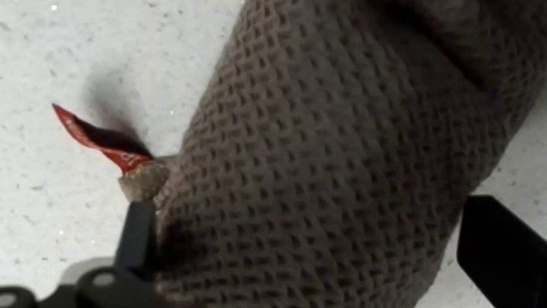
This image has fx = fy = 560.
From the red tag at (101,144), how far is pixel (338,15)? 10.0 centimetres.
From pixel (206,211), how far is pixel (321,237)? 2.8 centimetres.
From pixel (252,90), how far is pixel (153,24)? 5.9 centimetres.
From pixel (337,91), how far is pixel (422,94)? 2.0 centimetres.
